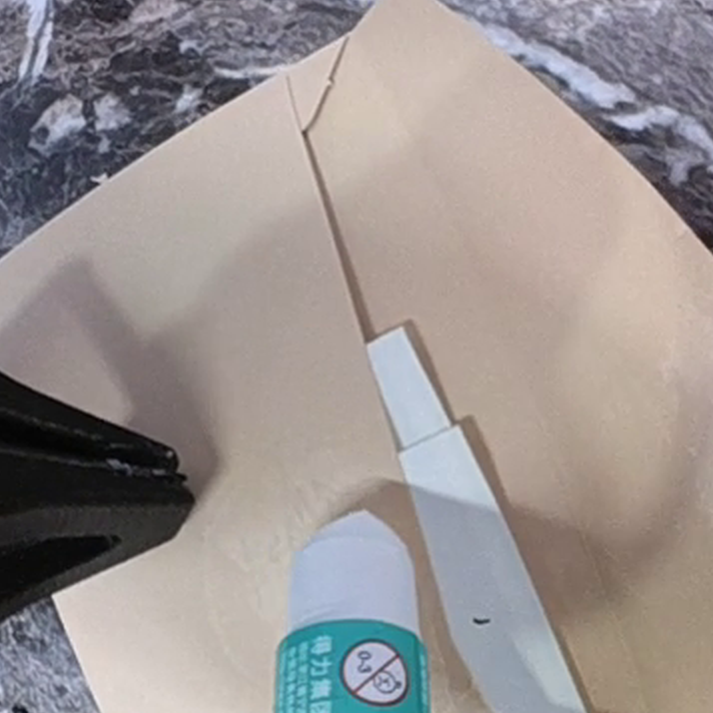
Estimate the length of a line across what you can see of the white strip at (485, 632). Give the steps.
Actual size: about 1.6 cm
Opposite edges: (455, 646), (541, 608)
Size in the image = sqrt((541 - 455)^2 + (646 - 608)^2) = 94 px
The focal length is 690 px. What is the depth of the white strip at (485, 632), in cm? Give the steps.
Distance from the camera = focal length * actual size / size in the image = 690 * 1.6 / 94 = 11.7 cm
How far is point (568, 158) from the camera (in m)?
0.106
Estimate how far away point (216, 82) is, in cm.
12.6
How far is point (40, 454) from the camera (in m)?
0.104
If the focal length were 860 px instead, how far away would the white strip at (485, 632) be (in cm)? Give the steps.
Distance from the camera = focal length * actual size / size in the image = 860 * 1.6 / 94 = 14.6 cm
